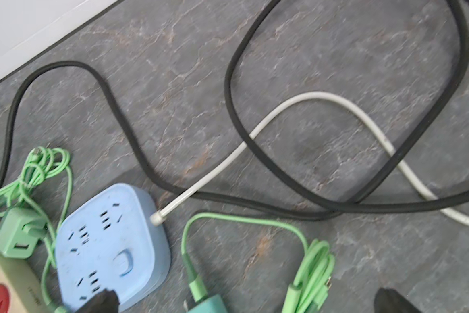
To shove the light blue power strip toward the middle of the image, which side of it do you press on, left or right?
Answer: left
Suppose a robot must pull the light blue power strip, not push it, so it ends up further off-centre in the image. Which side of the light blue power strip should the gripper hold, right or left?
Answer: left
